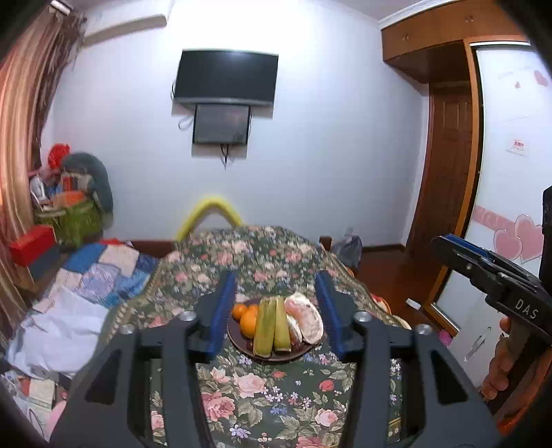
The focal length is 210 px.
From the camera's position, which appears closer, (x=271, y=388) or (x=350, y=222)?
(x=271, y=388)

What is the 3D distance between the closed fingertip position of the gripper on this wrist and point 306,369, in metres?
0.304

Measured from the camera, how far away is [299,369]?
0.317 meters

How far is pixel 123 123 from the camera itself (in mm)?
1174

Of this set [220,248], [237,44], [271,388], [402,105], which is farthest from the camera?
[402,105]

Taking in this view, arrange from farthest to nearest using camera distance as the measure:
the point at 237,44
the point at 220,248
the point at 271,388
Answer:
the point at 237,44 > the point at 220,248 > the point at 271,388

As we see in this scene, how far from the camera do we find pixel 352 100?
5.069 ft

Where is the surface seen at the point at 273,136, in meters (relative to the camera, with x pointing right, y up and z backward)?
(-0.021, 0.647, -1.517)

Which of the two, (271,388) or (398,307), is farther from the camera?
(398,307)

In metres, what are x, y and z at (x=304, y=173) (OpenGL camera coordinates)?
(0.223, 0.391, -1.681)

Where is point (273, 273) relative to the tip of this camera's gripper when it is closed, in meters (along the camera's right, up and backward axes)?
(-0.009, -0.136, -0.557)

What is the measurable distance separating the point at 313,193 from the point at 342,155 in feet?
1.362

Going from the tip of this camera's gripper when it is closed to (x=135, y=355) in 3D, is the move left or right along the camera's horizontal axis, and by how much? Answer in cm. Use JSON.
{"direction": "left", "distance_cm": 5.0}

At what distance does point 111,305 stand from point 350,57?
7.690 ft

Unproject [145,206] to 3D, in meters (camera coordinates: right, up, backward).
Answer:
(-1.030, 0.122, -1.439)

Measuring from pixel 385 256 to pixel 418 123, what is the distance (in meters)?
1.564

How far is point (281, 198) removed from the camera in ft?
5.603

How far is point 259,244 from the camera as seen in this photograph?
0.802 m

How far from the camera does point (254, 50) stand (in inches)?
48.49

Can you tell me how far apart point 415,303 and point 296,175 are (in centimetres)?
143.9

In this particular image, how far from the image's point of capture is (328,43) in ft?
4.285

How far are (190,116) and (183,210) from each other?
0.720 meters

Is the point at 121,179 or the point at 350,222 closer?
the point at 121,179

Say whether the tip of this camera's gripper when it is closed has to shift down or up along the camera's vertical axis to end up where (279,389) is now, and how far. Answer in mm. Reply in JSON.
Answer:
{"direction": "down", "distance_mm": 244}

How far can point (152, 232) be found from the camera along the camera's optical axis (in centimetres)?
151.8

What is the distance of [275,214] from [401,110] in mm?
1684

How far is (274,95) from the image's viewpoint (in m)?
1.345
